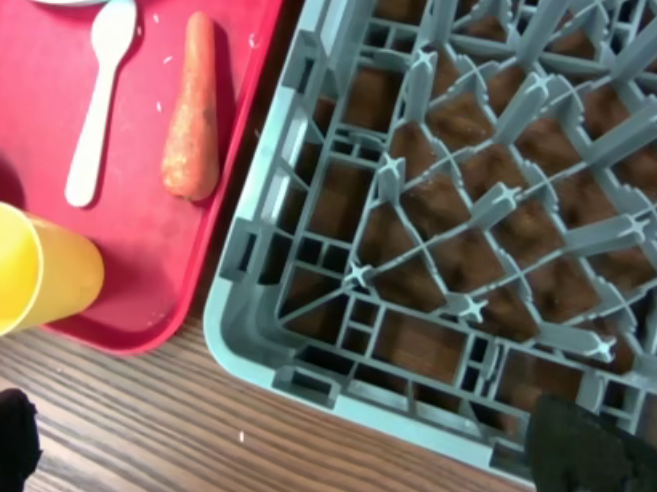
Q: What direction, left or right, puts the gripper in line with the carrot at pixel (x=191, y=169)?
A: Left
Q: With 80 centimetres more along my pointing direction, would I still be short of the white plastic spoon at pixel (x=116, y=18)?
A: No
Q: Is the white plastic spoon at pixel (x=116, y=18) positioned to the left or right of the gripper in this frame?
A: Left
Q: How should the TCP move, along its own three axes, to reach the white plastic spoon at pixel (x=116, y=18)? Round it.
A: Left by 5 inches; up by 2 inches; forward by 13 inches
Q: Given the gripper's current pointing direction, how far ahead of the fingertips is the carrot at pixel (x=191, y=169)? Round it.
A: ~9 inches
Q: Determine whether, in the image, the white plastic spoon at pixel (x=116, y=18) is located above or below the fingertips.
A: Above
